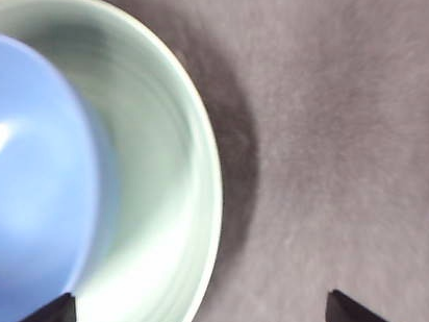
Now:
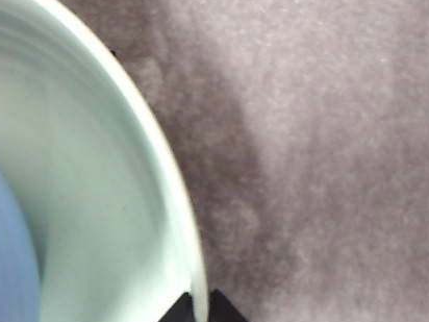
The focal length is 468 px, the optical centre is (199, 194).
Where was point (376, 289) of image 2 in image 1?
[319, 171]
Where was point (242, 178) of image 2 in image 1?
[237, 116]
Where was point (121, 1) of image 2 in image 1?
[159, 18]
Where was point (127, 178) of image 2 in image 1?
[167, 120]
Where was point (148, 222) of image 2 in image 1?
[181, 145]
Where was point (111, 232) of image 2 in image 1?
[158, 155]
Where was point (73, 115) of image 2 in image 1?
[131, 86]
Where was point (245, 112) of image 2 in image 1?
[237, 76]
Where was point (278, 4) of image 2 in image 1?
[253, 14]
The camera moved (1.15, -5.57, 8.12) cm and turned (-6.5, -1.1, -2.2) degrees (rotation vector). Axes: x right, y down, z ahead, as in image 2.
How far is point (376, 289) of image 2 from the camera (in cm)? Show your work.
Match in image 1: (319, 171)
Lens distortion: small
With the camera's turn undone = (319, 171) rotated by (6.5, 1.1, 2.2) degrees = (332, 122)
Parallax in y = 122 − 289 = -167 px
Pixels from centre = 122 − 194 = -72 px
Depth = (focal length × move down − pixels from centre × move ahead) / parallax = (468 × (-5.57) − (-72) × 8.12) / (-167) = (-2606.76 − (-584.64)) / (-167) = -2022.12 / (-167) = 12.1 cm
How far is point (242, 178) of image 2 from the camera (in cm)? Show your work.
Match in image 1: (237, 116)
Lens distortion: small
With the camera's turn undone = (237, 116) rotated by (6.5, 1.1, 2.2) degrees = (251, 62)
Parallax in y = 62 − 178 = -116 px
Pixels from centre = 62 − 194 = -132 px
Depth = (focal length × move down − pixels from centre × move ahead) / parallax = (468 × (-5.57) − (-132) × 8.12) / (-116) = (-2606.76 − (-1071.84)) / (-116) = -1534.92 / (-116) = 13.2 cm
